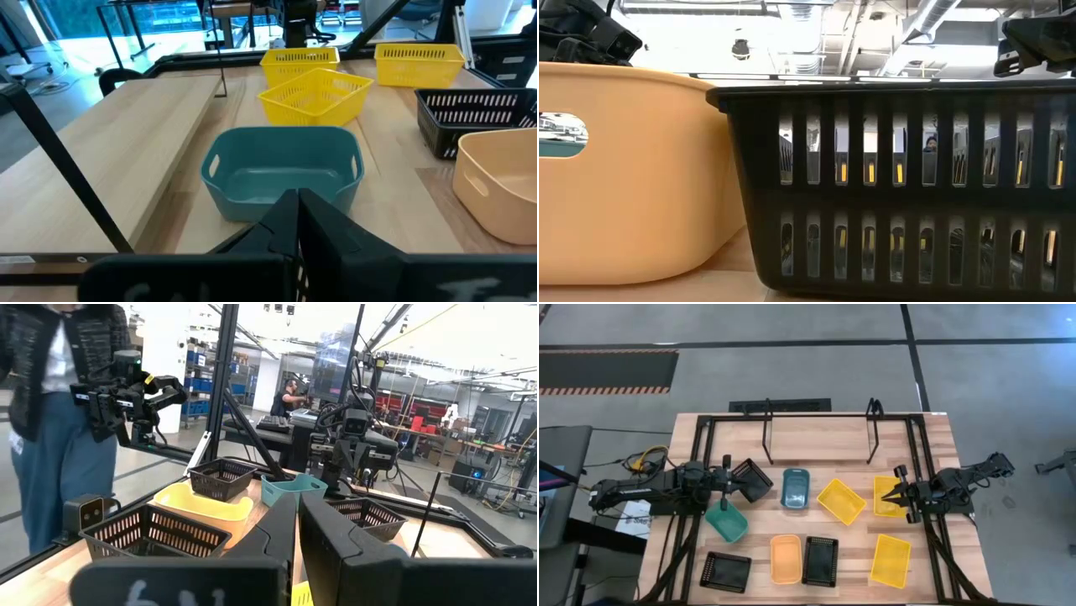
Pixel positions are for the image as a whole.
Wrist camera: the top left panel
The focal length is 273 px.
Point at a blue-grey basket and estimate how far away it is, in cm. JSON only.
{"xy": [281, 172], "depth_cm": 34.3}
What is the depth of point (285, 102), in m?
0.450
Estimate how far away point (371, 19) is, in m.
0.687
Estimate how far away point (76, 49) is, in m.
4.568
